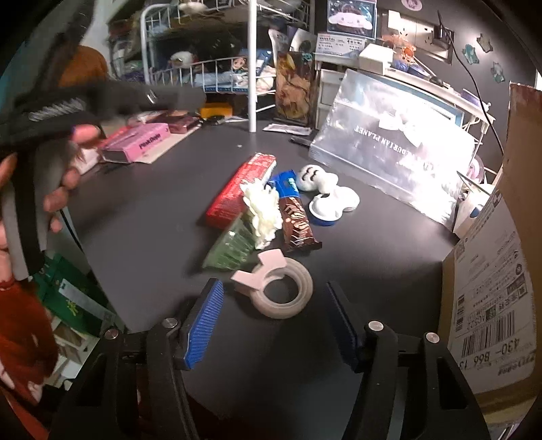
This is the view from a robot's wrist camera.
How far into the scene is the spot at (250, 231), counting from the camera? ~0.150m
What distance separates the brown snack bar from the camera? ~0.163m
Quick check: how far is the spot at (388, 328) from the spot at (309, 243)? ~0.092m
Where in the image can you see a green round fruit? I can't find the green round fruit in this picture.
